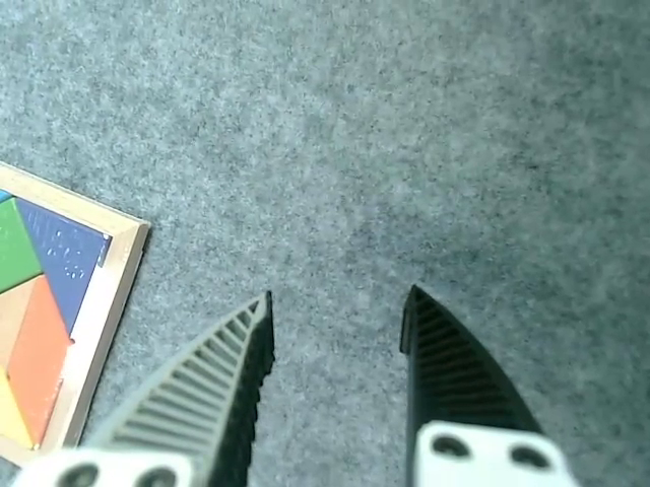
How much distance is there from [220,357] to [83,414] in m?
0.147

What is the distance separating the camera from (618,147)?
0.542ft

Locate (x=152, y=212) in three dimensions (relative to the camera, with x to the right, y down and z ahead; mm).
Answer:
(-73, -15, 197)

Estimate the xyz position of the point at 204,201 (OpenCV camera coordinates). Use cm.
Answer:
(-5.0, -2.0, 19.3)

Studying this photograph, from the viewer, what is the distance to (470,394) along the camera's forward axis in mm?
89

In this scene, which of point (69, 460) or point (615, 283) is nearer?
point (69, 460)

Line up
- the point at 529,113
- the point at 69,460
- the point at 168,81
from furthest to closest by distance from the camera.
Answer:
the point at 168,81, the point at 529,113, the point at 69,460

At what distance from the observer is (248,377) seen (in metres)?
0.100

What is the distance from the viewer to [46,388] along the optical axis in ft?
0.670

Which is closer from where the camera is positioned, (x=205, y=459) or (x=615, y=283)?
(x=205, y=459)

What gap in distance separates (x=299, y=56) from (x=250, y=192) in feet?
0.188

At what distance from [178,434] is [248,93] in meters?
0.143

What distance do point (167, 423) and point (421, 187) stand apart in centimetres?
12.8

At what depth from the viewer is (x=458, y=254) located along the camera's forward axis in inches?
6.97

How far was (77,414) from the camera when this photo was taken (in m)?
0.206

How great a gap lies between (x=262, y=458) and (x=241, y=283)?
0.075m

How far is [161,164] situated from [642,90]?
186 mm

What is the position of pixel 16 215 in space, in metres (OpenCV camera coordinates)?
(-0.133, -0.014, 0.200)

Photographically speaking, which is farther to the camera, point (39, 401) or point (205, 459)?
point (39, 401)

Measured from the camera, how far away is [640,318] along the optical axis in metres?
0.169

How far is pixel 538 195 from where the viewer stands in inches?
6.72

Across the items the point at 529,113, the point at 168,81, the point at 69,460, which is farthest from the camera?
the point at 168,81

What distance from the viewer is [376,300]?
0.183 m
